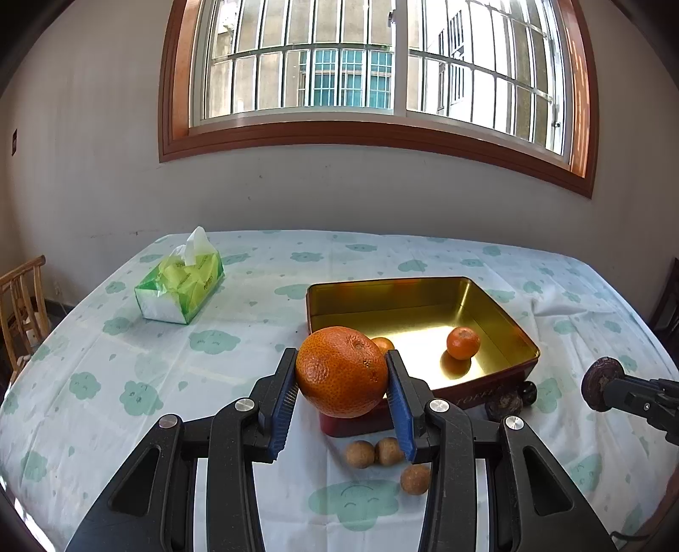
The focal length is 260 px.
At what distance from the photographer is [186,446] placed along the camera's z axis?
0.202 feet

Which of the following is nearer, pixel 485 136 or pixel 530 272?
pixel 530 272

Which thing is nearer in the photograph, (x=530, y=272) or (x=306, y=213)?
(x=530, y=272)

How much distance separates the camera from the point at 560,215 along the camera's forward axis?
66.4 cm

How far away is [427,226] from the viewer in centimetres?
73.2

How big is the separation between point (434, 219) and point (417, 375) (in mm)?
575

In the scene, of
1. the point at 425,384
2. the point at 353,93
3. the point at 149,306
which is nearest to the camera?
the point at 425,384

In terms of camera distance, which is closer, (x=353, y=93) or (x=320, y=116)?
(x=320, y=116)

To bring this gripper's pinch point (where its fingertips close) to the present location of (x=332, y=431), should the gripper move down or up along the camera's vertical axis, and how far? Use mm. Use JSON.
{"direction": "down", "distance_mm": 86}

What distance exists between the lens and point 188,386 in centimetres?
23.0

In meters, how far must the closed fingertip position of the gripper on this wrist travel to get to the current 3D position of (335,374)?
0.034

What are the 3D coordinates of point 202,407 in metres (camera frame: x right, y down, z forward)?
(-0.137, 0.118, 0.211)

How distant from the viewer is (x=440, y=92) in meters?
0.697

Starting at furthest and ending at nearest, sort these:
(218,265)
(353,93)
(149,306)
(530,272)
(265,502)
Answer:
(353,93) > (530,272) > (218,265) > (149,306) > (265,502)

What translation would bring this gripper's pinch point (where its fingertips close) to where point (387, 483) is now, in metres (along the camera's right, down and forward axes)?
(0.036, 0.120, 0.033)

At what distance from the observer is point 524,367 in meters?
0.209

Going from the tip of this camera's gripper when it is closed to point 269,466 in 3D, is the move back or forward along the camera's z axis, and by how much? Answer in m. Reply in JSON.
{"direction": "forward", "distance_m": 0.040}

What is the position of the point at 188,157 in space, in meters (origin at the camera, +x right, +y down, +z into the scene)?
(-0.482, -0.410, 0.644)

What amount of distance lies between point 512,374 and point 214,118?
104.2cm

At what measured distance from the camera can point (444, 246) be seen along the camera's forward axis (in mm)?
599

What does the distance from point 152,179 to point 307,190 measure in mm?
564

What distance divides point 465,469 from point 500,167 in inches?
32.82

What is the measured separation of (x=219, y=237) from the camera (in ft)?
1.934

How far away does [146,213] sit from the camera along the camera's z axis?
73.2cm

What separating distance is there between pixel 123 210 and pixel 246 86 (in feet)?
2.192

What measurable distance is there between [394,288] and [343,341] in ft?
0.835

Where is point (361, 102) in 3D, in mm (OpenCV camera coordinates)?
(70, -644, 740)
